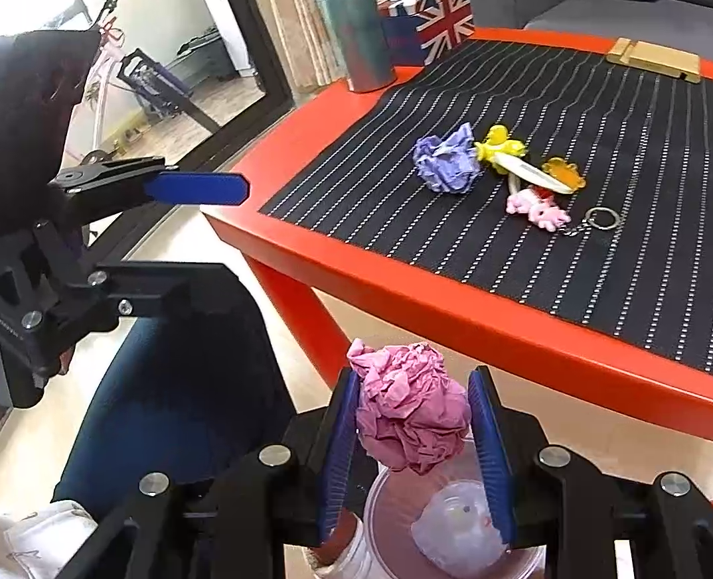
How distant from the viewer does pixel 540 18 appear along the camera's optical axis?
63.2 cm

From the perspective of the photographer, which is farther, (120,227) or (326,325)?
(120,227)

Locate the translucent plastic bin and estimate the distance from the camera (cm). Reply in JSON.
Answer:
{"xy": [452, 572], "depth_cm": 47.4}

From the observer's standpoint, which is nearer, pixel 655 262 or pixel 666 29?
pixel 655 262

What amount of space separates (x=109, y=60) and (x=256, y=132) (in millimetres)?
760

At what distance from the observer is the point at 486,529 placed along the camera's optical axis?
501 millimetres

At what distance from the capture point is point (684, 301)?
186 mm

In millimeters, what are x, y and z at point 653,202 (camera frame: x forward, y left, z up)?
(237, -216, 64)

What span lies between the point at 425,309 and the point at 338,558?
17.83 inches

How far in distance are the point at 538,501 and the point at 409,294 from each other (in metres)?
0.197

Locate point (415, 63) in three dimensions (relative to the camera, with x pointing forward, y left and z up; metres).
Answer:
(0.497, -0.073, 0.311)

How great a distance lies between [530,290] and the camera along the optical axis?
23.0 cm

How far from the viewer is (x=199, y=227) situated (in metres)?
1.348

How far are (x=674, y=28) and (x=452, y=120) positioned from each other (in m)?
0.634

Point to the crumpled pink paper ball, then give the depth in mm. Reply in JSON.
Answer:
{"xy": [411, 412], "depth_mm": 106}

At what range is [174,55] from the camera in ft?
7.879

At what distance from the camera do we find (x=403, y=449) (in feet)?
0.365

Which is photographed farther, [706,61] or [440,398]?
[706,61]

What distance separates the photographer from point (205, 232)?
1.314 meters
